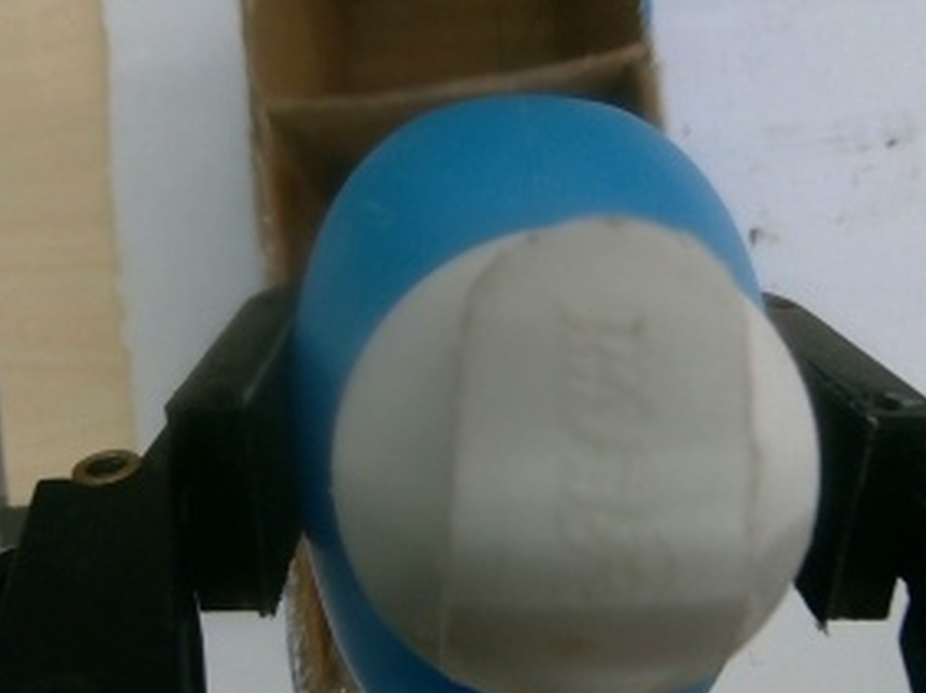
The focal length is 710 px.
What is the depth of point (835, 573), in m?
0.08
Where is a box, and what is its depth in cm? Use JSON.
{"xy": [418, 11], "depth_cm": 32.6}
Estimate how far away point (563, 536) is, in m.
0.06
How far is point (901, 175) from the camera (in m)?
0.32
